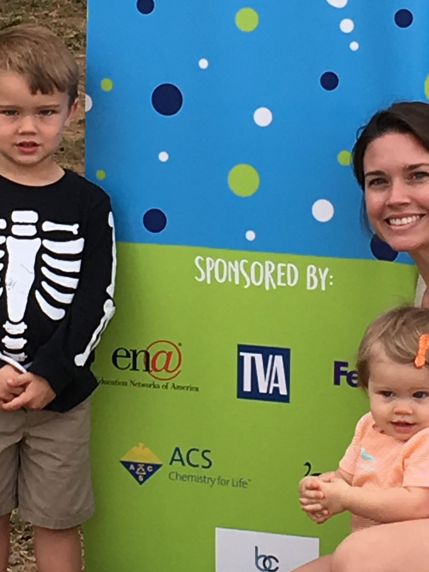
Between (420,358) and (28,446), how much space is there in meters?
0.88

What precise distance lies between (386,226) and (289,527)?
2.38ft

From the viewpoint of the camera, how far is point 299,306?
319 cm

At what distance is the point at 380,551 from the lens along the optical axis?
2.71m

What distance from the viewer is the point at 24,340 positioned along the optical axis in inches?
124

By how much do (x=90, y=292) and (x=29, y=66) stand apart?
0.44 metres

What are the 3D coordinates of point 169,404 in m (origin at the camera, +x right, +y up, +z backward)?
(-0.09, -0.23, -3.33)

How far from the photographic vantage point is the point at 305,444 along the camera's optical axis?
128 inches

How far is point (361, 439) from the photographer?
288 cm

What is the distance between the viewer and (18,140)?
123 inches

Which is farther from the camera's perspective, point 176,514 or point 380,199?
point 176,514

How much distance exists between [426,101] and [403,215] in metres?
0.26

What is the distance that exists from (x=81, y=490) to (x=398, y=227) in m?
0.86

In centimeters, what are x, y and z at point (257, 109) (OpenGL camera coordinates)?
(8, 33, -313)

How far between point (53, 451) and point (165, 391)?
0.83ft

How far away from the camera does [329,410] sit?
3.23m

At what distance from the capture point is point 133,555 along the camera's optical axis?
11.3 feet

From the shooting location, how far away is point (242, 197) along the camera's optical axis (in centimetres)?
318

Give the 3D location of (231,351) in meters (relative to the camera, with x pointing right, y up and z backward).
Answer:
(0.03, -0.13, -3.26)
